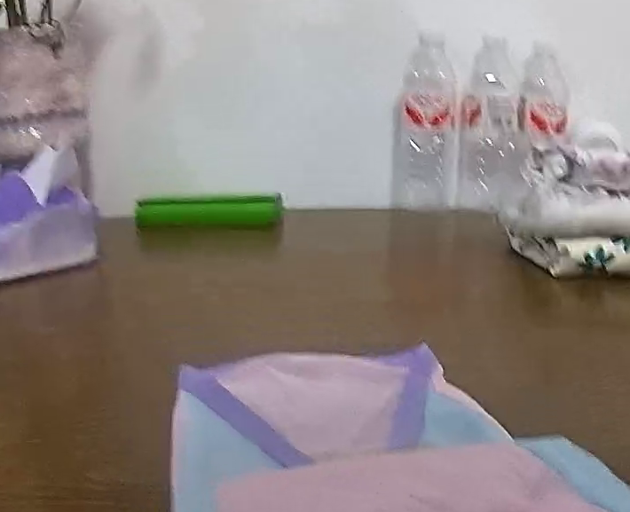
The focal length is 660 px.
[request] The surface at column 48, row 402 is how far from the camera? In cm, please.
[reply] 33 cm.
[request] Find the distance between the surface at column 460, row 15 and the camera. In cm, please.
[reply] 81 cm.
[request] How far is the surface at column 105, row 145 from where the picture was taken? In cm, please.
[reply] 83 cm.
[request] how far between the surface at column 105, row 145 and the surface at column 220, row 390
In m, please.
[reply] 0.59 m.
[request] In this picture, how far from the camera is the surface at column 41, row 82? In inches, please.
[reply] 27 in.
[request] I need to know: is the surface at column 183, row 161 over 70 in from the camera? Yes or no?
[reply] No.
